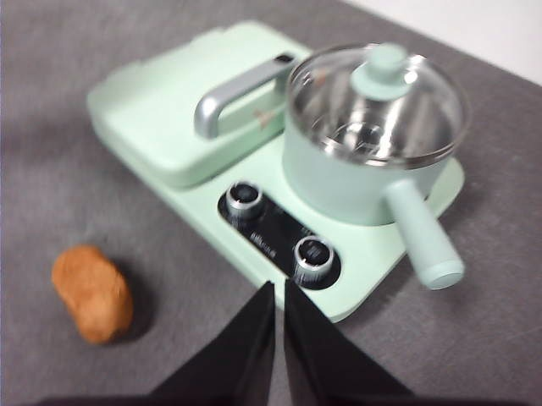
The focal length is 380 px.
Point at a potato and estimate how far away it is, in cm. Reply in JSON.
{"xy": [91, 293], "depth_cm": 31.5}
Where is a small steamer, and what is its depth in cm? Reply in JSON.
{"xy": [363, 161], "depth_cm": 29.6}
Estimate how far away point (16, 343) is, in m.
0.331
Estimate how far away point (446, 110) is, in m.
0.347
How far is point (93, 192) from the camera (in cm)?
43.8
